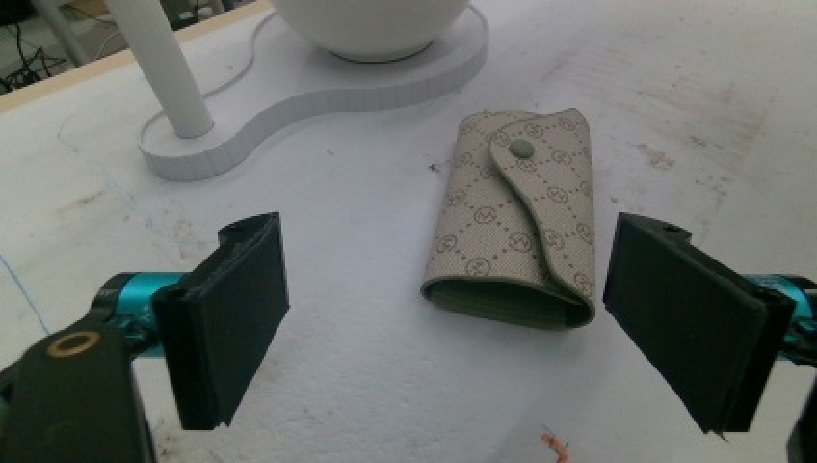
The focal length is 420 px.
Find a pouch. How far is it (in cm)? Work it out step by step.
Pixel: (521, 222)
Edges: (438, 218), (592, 218)
Size in pixels = 592 - 438 = 154 px
True size ≈ 6.0 cm
Distance from the camera = focal length × true size / size in pixels = 420 × 6.0 / 154 = 16.4 cm
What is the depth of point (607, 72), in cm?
28.0
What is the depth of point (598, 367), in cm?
14.7
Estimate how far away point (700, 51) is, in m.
0.299
